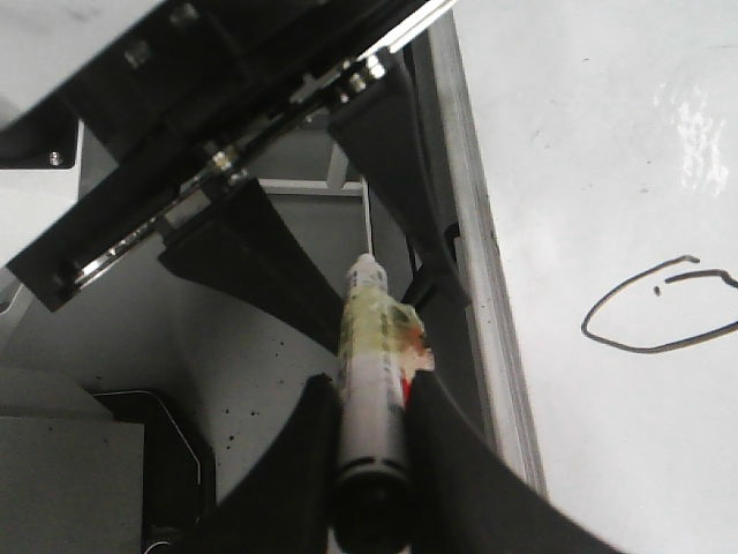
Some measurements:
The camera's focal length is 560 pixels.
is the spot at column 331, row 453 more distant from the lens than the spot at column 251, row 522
Yes.
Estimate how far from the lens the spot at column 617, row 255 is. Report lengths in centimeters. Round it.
26
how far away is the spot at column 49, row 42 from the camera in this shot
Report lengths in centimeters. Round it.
6
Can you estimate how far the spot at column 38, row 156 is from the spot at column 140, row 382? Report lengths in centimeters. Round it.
90
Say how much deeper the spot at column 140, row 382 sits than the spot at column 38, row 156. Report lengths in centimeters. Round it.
81
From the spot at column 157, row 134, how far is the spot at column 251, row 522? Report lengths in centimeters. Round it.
10
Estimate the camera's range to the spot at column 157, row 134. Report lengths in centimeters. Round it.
14
